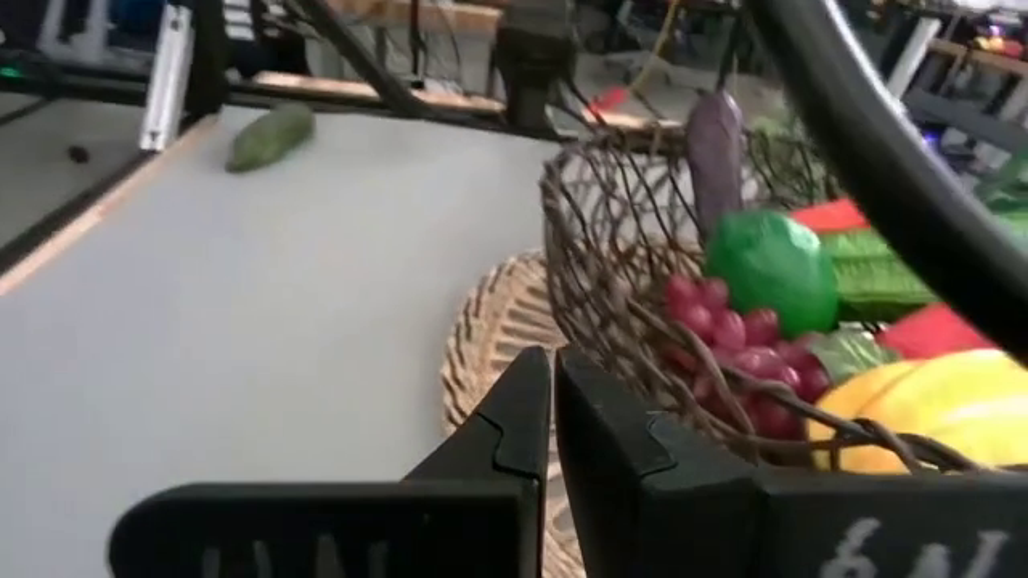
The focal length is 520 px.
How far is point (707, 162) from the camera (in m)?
0.35
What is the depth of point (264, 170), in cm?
47.3
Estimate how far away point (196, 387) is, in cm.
26.8
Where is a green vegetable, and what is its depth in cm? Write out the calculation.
Location: (269, 135)
Edges: (256, 120), (281, 158)
Size in pixels = √((281 - 256)² + (158 - 120)²) = 45 px
Real size ≈ 4.5 cm
Depth = focal length × real size / size in pixels = 520 × 4.5 / 45 = 52.0 cm
